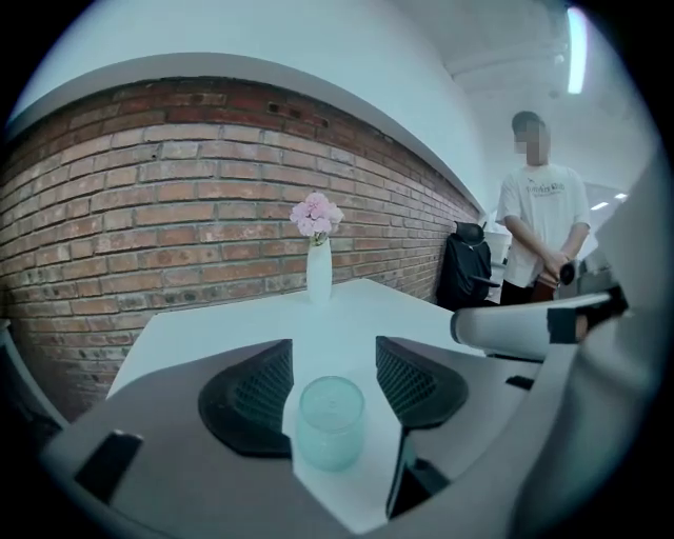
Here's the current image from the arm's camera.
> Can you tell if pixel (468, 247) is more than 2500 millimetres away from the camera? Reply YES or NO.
NO
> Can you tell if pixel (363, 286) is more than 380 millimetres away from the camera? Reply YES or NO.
YES
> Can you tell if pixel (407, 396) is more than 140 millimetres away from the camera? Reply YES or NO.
NO
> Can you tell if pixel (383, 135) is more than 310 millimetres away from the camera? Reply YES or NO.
YES
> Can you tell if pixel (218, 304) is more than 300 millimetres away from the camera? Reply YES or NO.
YES
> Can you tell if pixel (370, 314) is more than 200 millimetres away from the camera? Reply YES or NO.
YES
